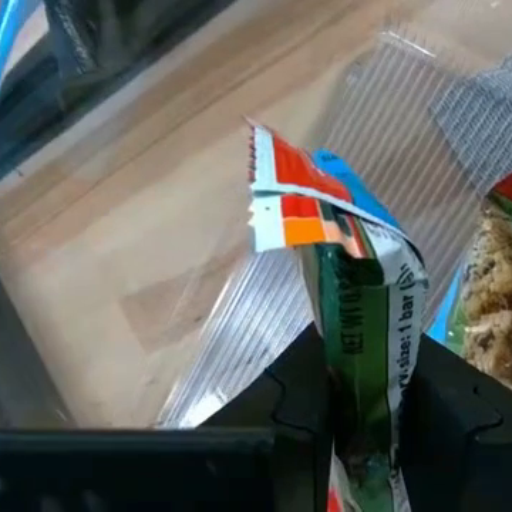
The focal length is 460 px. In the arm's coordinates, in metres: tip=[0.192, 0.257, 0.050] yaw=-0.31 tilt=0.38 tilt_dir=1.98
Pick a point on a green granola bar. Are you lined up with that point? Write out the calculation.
Green granola bar: at (354, 290)
Where the gripper would land: (366, 340)
Offset right in the picture ≈ 0.006 m (measured in the arm's xy plane; from this camera angle, the point appears left of the landing spot)
Offset up in the picture ≈ 0.018 m
Picture right, in the arm's axes = (cos(yaw), sin(yaw)) = (cos(-0.31), sin(-0.31)) = (0.952, -0.305)
Picture up, in the arm's axes = (-sin(yaw), cos(yaw)) = (0.305, 0.952)
Move = offset right · picture right + offset up · picture up = 0.006 · (0.952, -0.305) + 0.018 · (0.305, 0.952) = (0.011, 0.015) m
Target = tip + move = (0.192, 0.257) + (0.011, 0.015) = (0.203, 0.272) m
Distance to move = √(0.011² + 0.015²) = 0.019 m
Lined up (within 0.02 m)? 0.019 < 0.02, so yes
